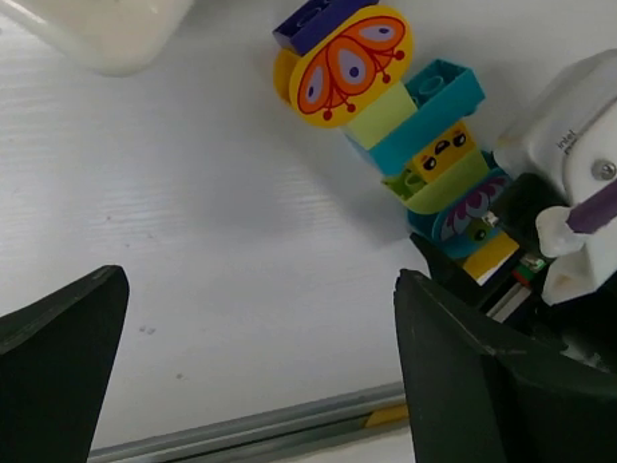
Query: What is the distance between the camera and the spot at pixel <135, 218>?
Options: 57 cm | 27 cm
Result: 27 cm
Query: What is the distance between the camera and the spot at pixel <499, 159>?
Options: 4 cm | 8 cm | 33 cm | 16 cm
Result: 16 cm
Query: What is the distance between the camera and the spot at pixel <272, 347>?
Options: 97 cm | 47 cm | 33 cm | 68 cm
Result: 33 cm
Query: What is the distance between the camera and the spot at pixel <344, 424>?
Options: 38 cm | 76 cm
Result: 38 cm
